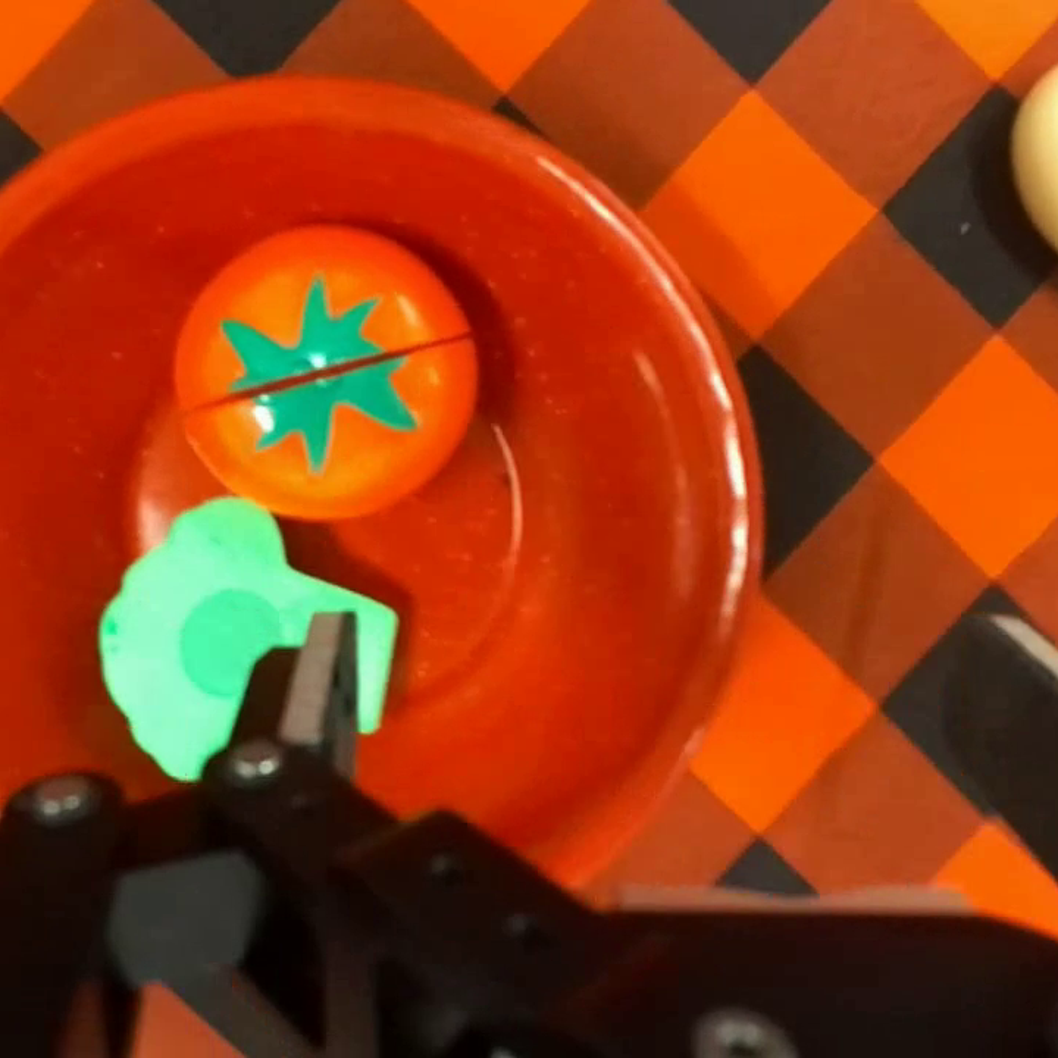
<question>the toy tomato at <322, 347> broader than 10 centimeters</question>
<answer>no</answer>
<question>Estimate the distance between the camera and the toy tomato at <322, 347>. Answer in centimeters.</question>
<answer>Close to 20.1 centimeters.</answer>
